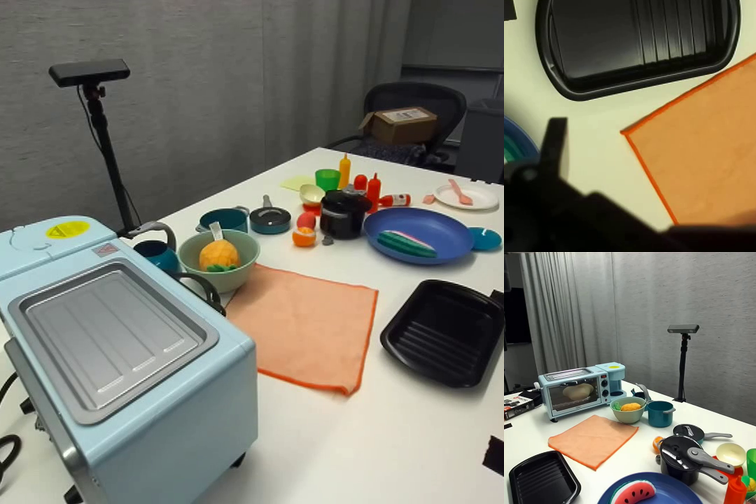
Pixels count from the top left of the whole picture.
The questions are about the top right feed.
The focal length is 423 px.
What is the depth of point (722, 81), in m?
0.583
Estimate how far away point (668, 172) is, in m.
0.609
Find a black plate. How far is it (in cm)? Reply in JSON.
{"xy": [637, 25], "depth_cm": 54.3}
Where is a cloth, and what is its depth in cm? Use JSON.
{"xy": [728, 148], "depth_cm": 61.2}
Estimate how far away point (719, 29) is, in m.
0.547
